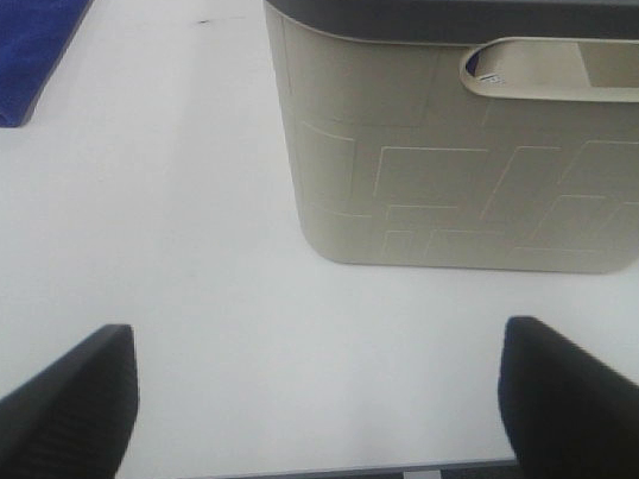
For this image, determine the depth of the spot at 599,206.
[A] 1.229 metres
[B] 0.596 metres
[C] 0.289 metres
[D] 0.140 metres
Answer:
[C] 0.289 metres
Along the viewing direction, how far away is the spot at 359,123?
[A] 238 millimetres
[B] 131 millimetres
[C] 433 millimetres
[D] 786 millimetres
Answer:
[A] 238 millimetres
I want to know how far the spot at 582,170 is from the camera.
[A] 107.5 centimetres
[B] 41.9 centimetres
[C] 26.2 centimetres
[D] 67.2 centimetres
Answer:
[C] 26.2 centimetres
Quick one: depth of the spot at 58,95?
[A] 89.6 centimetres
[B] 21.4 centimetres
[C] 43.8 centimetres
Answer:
[C] 43.8 centimetres
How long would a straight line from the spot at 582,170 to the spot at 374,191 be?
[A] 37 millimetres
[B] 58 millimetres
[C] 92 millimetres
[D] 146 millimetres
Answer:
[C] 92 millimetres
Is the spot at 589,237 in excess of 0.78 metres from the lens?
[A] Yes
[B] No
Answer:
[B] No
